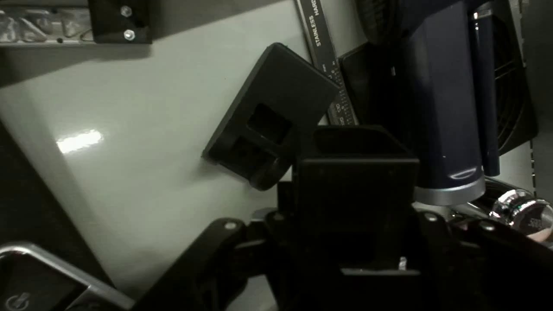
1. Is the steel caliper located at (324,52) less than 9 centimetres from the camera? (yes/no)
No.
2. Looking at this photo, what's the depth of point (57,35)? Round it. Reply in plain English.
18 centimetres.
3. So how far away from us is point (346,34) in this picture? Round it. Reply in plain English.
21 centimetres or so.
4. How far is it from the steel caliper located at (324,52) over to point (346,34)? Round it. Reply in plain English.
About 2 centimetres, straight-line.
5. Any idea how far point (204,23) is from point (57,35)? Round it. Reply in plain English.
It comes to 8 centimetres.
